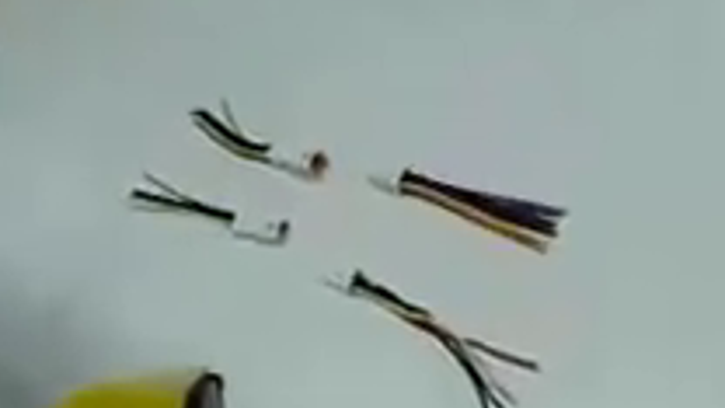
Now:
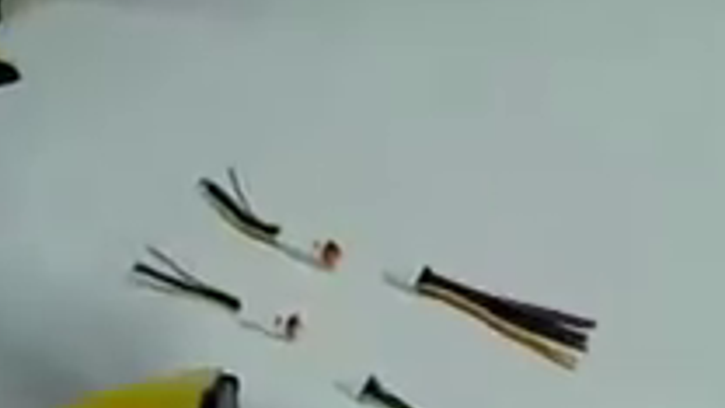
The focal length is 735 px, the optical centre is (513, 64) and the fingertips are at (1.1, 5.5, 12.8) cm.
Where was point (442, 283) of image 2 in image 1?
[423, 183]
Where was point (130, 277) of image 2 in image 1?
[128, 202]
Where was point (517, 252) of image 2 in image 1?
[499, 157]
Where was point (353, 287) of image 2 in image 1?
[340, 192]
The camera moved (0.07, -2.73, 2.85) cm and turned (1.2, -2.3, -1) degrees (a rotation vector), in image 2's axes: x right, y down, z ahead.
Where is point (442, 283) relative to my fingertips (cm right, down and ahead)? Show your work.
In image 1: (423, 183)
Lens distortion: too large to triangulate
Estimated depth: about 26.4 cm
Right of the camera: about -2.6 cm
Down from the camera: about 8.2 cm
Offset = (right, down, depth) - fingertips = (-2.6, 8.2, 26.4) - (1.1, 5.5, 12.8) = (-3.7, 2.7, 13.6) cm
Between the fingers? no
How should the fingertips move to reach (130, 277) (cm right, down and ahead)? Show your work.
In image 1: (128, 202)
Lens distortion: too large to triangulate
Estimated depth: about 30.0 cm
Right of the camera: about -17.9 cm
Down from the camera: about 10.0 cm
Offset = (right, down, depth) - fingertips = (-17.9, 10.0, 30.0) - (1.1, 5.5, 12.8) = (-19.0, 4.5, 17.2) cm
Between the fingers? no
